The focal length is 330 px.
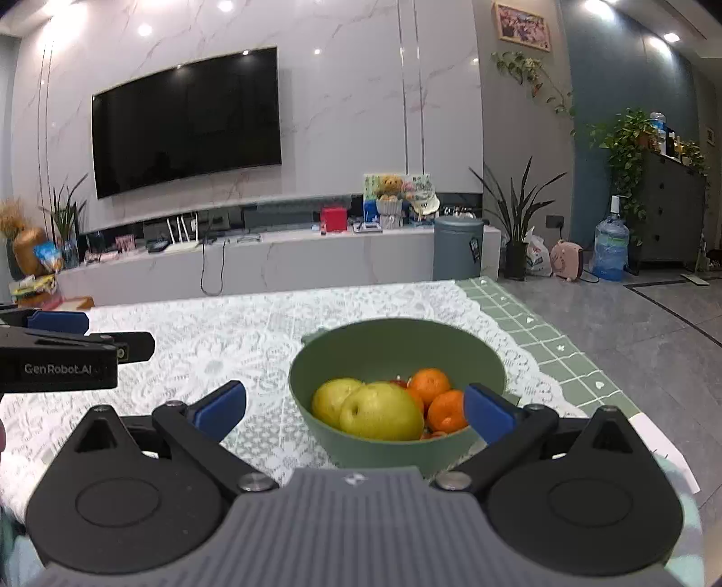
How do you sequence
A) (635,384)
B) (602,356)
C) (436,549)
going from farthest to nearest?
(602,356)
(635,384)
(436,549)

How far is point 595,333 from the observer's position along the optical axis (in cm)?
126.1

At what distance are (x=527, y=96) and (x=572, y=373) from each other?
2.097 metres

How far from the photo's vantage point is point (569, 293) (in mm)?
1685

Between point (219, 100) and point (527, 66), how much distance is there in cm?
190.7

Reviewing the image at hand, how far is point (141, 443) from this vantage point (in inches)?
2.94

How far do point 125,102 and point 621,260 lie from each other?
329.9cm

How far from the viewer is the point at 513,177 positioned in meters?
1.870

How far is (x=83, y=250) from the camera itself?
1.769 meters

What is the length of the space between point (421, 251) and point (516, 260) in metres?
0.618

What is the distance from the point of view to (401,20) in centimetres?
145.6

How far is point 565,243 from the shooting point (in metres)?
1.822

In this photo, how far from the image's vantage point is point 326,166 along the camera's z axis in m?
1.773

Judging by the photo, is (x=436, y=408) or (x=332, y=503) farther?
(x=436, y=408)

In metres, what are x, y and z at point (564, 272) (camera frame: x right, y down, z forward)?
(1.327, -0.203, 1.861)

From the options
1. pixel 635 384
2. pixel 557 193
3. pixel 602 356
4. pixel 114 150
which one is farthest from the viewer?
pixel 557 193

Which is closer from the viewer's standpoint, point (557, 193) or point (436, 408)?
point (436, 408)

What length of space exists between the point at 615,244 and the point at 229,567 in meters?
2.480

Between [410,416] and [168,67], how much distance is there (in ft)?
7.290

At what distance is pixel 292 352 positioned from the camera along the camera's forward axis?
18.82 inches

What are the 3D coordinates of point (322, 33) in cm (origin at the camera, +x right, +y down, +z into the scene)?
(-18.6, -153.3, 146.1)

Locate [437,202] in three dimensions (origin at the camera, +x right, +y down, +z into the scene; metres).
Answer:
(0.462, -0.581, 1.832)

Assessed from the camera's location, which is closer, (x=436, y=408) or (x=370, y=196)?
(x=436, y=408)
